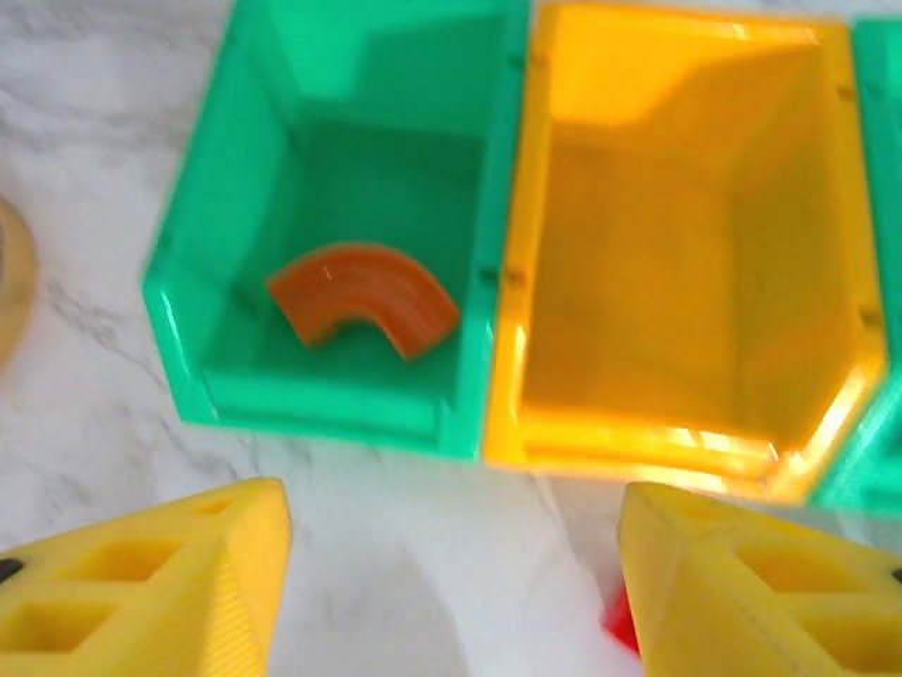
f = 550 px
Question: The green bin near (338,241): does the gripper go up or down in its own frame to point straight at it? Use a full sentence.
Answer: To aim directly at the green bin near (338,241), the end effector must shift, in its own frame, down.

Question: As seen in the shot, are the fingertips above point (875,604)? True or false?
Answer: True.

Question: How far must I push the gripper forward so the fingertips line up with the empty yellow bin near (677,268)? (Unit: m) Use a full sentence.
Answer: Measured along the approach axis, the fingertips are short of the empty yellow bin near (677,268) by 0.178 m.

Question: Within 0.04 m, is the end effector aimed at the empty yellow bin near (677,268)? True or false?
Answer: False.

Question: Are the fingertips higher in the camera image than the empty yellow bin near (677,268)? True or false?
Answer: False.

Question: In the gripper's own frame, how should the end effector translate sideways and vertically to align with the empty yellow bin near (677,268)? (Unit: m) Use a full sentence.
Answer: The in-plane displacement from the gripper axis to the empty yellow bin near (677,268) amounts to 0.105 m right and 0.029 m down.

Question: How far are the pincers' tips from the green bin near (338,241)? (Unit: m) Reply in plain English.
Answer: Straight-line range from the fingertips to the green bin near (338,241): 0.202 m.

